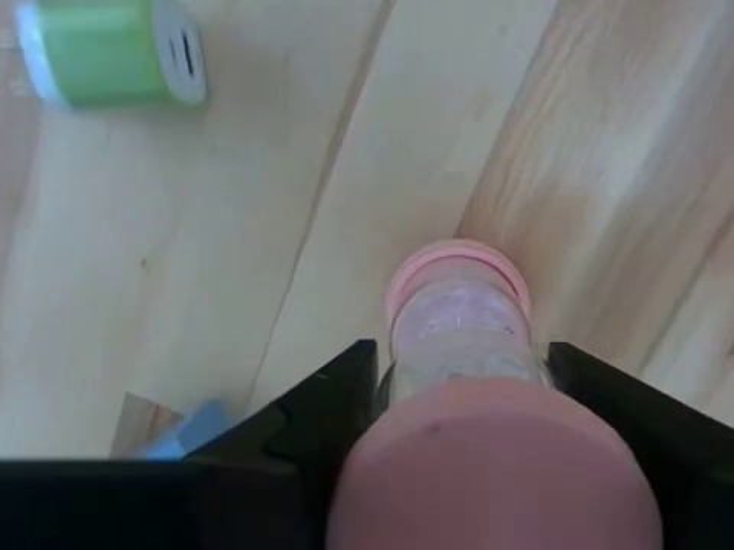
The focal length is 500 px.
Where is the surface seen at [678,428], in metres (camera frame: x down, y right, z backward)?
(0.021, 0.042, -0.063)

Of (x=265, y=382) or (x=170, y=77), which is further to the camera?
(x=265, y=382)

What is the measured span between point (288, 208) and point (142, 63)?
5.6 centimetres

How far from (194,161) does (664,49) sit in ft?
0.484

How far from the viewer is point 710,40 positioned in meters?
0.134

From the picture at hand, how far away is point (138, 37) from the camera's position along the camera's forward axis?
133 mm

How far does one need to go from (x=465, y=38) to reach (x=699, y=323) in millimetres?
118

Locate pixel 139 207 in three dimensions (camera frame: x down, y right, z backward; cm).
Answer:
(-2.3, -7.5, -17.4)

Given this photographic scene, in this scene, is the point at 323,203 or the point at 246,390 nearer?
the point at 323,203

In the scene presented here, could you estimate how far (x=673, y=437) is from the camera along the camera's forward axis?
0.199 feet

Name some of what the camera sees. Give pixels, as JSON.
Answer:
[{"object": "pink hourglass", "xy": [459, 359]}]

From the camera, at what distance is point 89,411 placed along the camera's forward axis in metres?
0.198

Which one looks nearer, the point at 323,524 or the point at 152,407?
the point at 323,524

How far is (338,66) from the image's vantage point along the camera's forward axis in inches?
6.01

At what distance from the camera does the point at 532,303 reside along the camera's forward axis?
161 millimetres

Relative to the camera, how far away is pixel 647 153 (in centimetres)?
14.4

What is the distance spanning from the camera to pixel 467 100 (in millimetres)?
149

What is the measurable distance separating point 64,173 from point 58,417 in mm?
94
